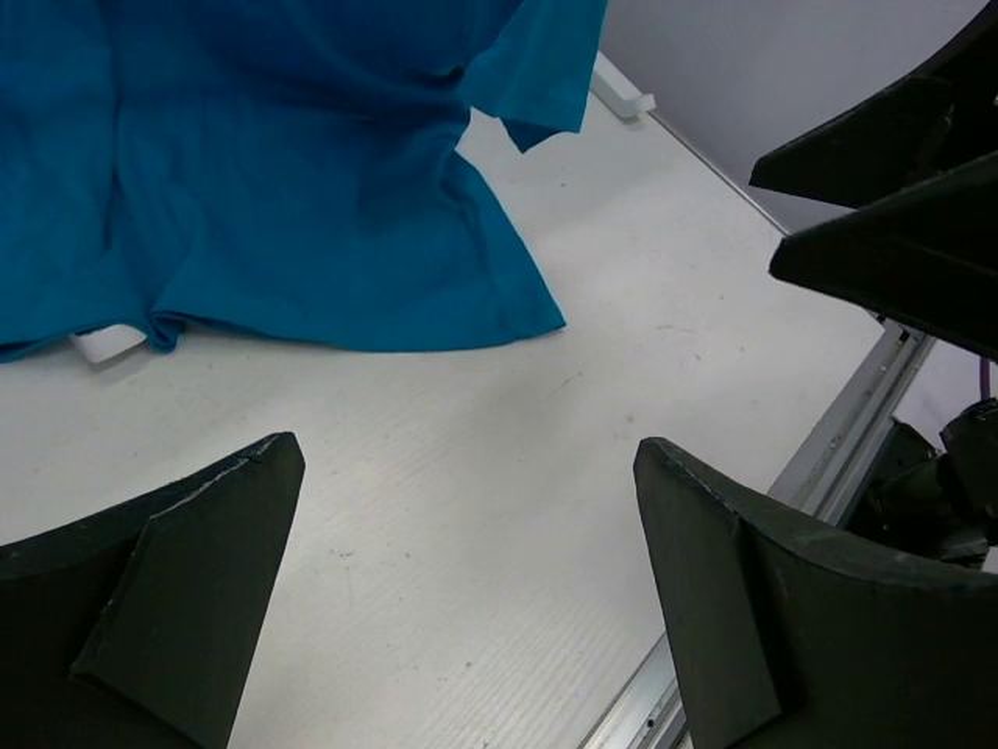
(1) L/R offset to the cloth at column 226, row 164 from the tips?
A) left 7.1 inches
B) right 7.1 inches
Solution: A
(2) Depth estimate for the cloth, please.
A) 17.0 inches
B) 25.0 inches
C) 11.5 inches
Solution: A
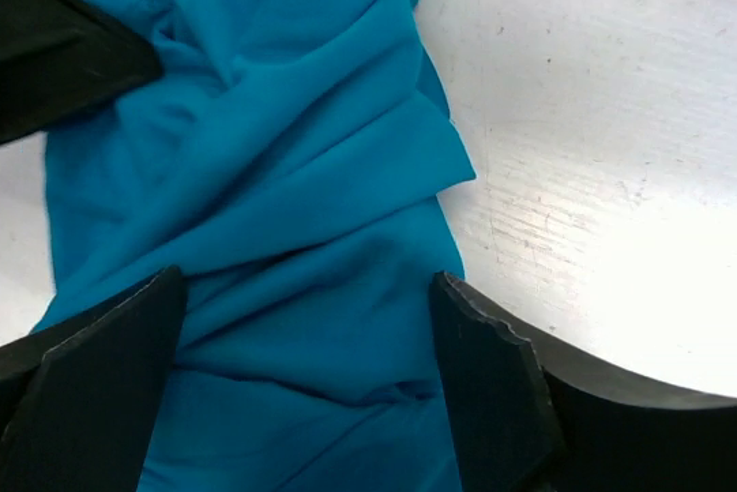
(3) L/R offset to the cloth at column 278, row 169 from the tips?
Solution: left 0.3 inches
(4) Depth estimate for the cloth, please.
A) 3.0 inches
B) 6.0 inches
Solution: B
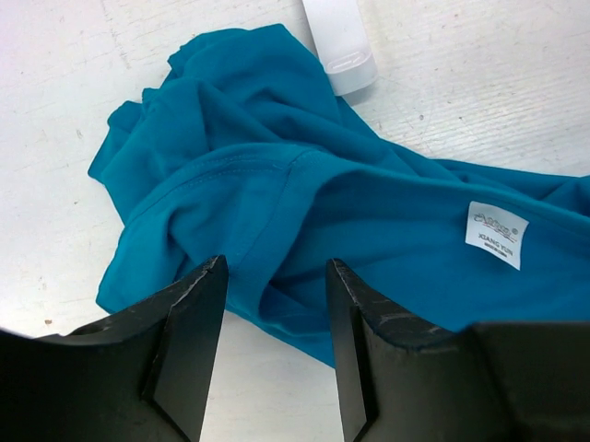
(5) L/R offset to the white label from the tips?
A) right 3.7 inches
B) left 3.7 inches
Solution: A
(6) Depth estimate for the white label, please.
A) 3.8 inches
B) 6.1 inches
C) 2.4 inches
D) 1.5 inches
Solution: B
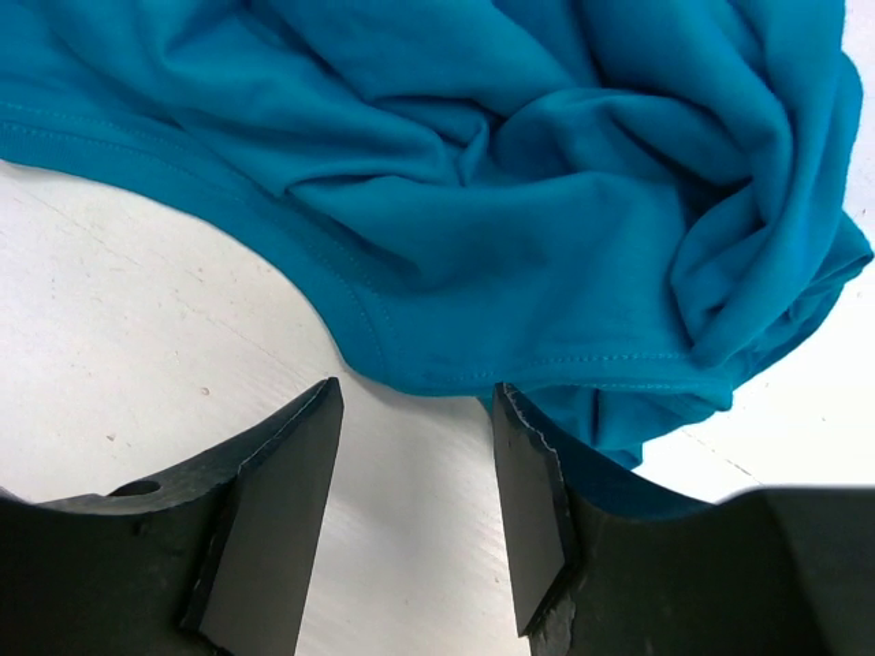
(7) L/R offset to the cloth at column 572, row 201 from the tips?
A) left 1.7 inches
B) right 1.7 inches
Solution: B
(8) Depth estimate for the cloth, please.
A) 3.1 inches
B) 5.7 inches
Solution: B
